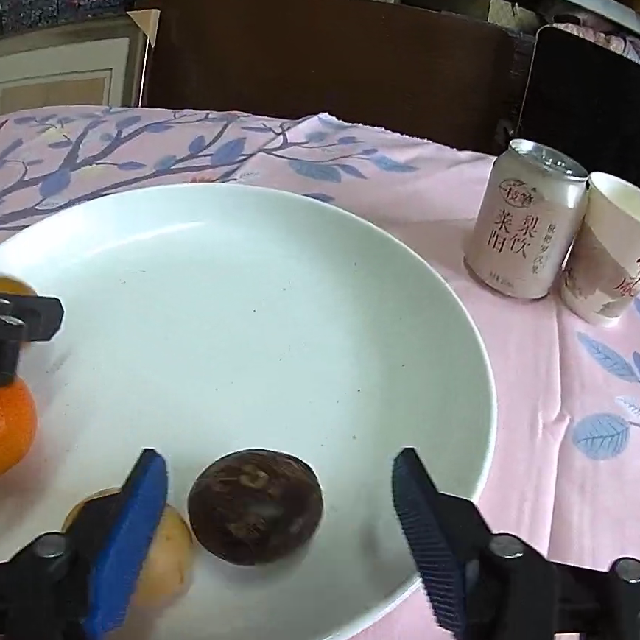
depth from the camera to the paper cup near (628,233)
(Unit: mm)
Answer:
199 mm
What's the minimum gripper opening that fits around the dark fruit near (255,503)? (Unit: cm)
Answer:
4.1 cm
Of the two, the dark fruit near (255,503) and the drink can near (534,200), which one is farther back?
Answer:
the drink can
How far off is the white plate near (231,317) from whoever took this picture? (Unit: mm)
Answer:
228 mm
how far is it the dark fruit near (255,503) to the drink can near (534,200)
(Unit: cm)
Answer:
21.8 cm
